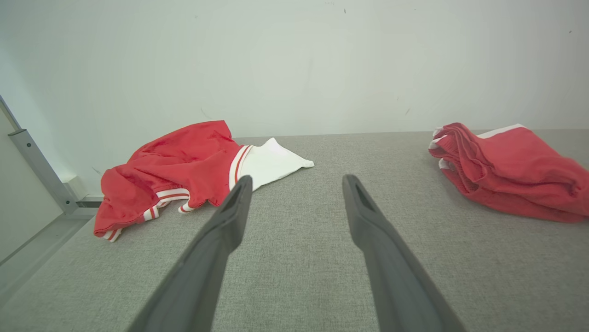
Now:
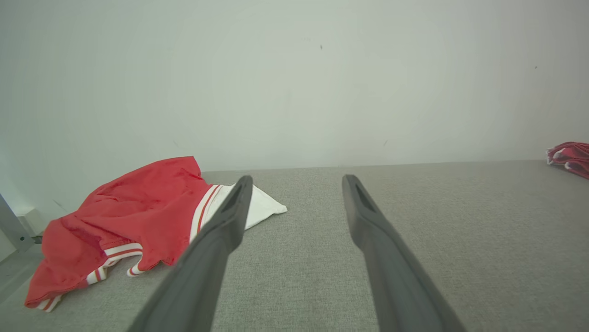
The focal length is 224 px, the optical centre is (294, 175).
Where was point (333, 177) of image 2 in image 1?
[356, 140]
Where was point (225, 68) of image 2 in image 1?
[250, 36]
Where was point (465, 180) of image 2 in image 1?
hidden
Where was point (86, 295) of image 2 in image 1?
[143, 229]
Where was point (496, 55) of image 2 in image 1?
[529, 18]
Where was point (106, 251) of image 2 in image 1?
[158, 194]
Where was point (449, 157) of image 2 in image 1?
[474, 127]
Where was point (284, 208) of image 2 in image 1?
[312, 163]
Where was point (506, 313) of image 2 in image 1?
[521, 249]
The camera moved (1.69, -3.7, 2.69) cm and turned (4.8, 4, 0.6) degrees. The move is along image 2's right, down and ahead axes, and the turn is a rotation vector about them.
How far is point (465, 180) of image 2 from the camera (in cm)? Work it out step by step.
In image 1: hidden, so can't triangulate
Estimated depth ≈ 39.9 cm
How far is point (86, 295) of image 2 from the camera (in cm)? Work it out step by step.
In image 1: (143, 229)
Lens distortion: too large to triangulate
Estimated depth ≈ 22.4 cm
